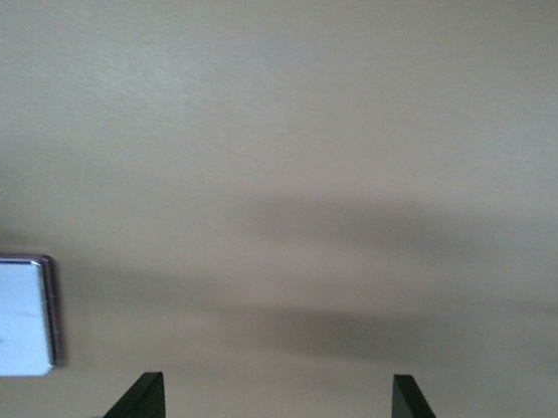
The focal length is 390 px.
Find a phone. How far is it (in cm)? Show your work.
Location: (20, 300)
Edge pixels: (22, 255), (22, 375)
Size in the image = 375 - 255 = 120 px
Actual size ≈ 8.5 cm
Distance = focal length · actual size / size in the image = 390 · 8.5 / 120 = 27.6 cm
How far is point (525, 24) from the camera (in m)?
0.24
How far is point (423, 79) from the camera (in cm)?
24.7
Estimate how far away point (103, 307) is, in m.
0.28
